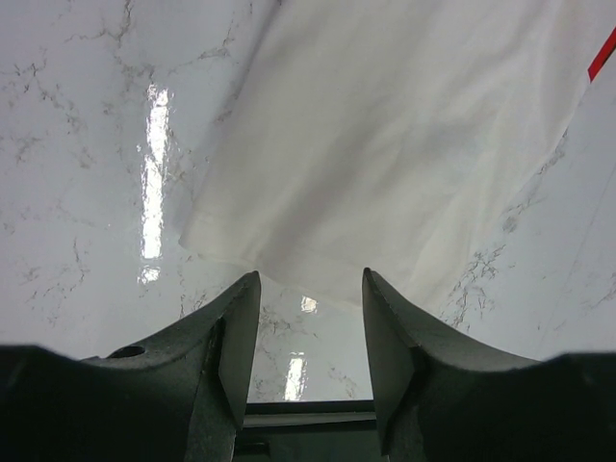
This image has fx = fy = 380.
If this image were spun half a turn, would the gripper appear left of the red strip?
no

To centre the red strip in the next shot, should the wrist yaw left or right?
right

